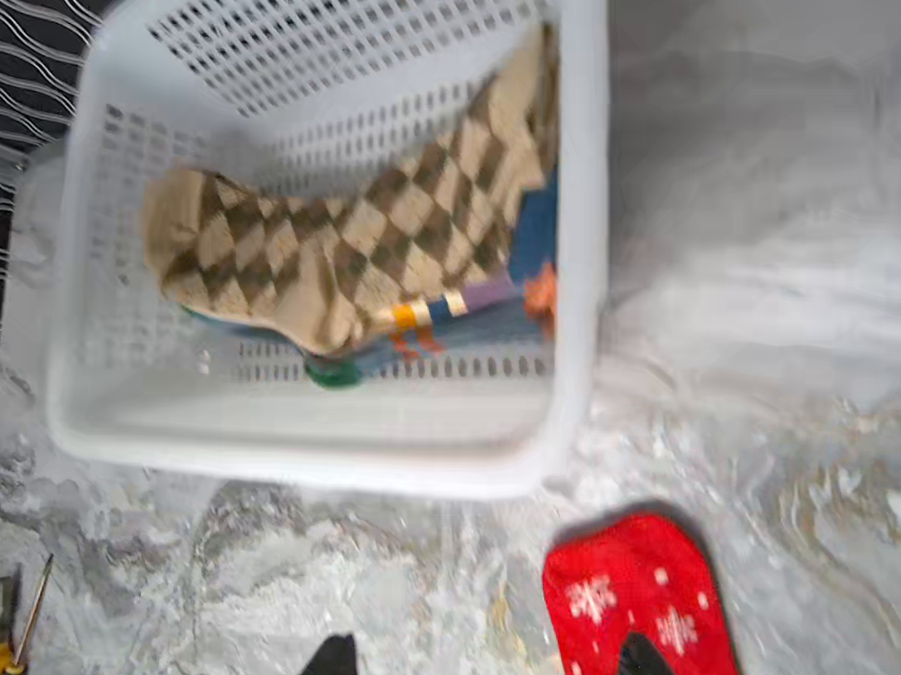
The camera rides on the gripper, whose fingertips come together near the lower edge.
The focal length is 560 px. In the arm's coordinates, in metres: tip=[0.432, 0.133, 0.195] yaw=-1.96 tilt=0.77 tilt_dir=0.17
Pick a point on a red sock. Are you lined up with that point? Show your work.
Red sock: at (627, 580)
Going straight down, the gripper lands at: (677, 539)
Gap right in the picture ≈ -0.023 m
Gap up in the picture ≈ -0.019 m
Picture right, in the arm's axes = (cos(yaw), sin(yaw)) = (cos(-1.96), sin(-1.96)) = (-0.379, -0.925)
Picture up, in the arm's axes = (-sin(yaw), cos(yaw)) = (0.925, -0.379)
Move = gap right · picture right + gap up · picture up = -0.023 · (-0.379, -0.925) + (-0.019) · (0.925, -0.379) = (-0.009, 0.028) m
Goal = tip + move = (0.432, 0.133) + (-0.009, 0.028) = (0.423, 0.161) m
Length of the move = √((-0.009)² + 0.028²) = 0.029 m
Lined up (within 0.02 m)? 0.029 ≥ 0.02, so no
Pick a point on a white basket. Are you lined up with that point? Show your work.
White basket: at (312, 45)
Going straight down, the gripper lands at: (677, 539)
Gap right in the picture ≈ -0.214 m
Gap up in the picture ≈ 0.280 m
Picture right, in the arm's axes = (cos(yaw), sin(yaw)) = (cos(-1.96), sin(-1.96)) = (-0.379, -0.925)
Picture up, in the arm's axes = (-sin(yaw), cos(yaw)) = (0.925, -0.379)
Move = gap right · picture right + gap up · picture up = -0.214 · (-0.379, -0.925) + 0.280 · (0.925, -0.379) = (0.340, 0.092) m
Goal = tip + move = (0.432, 0.133) + (0.340, 0.092) = (0.772, 0.225) m
Length of the move = √(0.340² + 0.092²) = 0.352 m
Lined up (within 0.02 m)? 0.352 ≥ 0.02, so no
